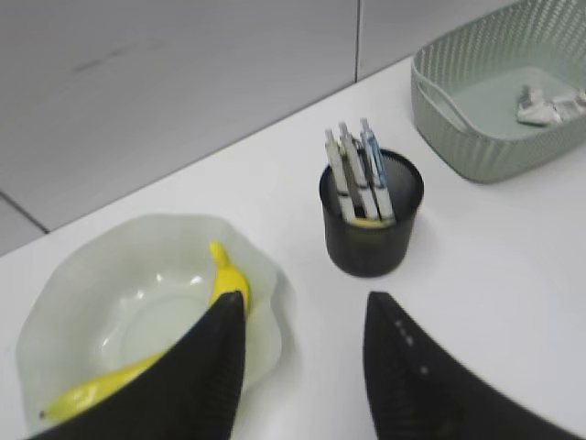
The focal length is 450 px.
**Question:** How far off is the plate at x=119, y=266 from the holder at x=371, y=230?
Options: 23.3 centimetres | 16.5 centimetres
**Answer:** 23.3 centimetres

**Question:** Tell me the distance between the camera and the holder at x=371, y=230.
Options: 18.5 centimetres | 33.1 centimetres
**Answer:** 33.1 centimetres

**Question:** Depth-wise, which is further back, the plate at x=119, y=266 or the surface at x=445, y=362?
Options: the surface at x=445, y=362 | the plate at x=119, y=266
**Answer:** the plate at x=119, y=266

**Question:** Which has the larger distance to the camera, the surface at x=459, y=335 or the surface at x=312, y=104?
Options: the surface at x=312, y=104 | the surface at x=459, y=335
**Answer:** the surface at x=312, y=104

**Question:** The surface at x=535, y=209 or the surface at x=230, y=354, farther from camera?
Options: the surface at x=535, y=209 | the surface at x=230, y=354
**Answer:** the surface at x=535, y=209

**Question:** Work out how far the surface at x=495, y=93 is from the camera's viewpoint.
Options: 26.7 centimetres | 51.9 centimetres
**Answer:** 51.9 centimetres

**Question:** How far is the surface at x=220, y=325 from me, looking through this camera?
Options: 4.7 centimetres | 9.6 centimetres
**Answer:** 9.6 centimetres

